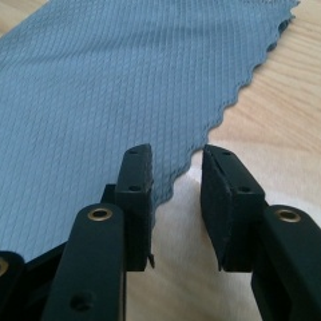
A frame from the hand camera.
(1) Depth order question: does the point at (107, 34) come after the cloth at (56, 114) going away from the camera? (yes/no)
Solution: yes
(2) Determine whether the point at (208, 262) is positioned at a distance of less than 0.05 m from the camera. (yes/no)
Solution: no
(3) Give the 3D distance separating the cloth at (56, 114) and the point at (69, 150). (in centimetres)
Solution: 2.1 cm
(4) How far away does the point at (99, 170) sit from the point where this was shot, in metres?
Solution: 0.118 m
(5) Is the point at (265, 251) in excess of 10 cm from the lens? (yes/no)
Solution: no
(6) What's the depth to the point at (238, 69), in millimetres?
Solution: 142 mm
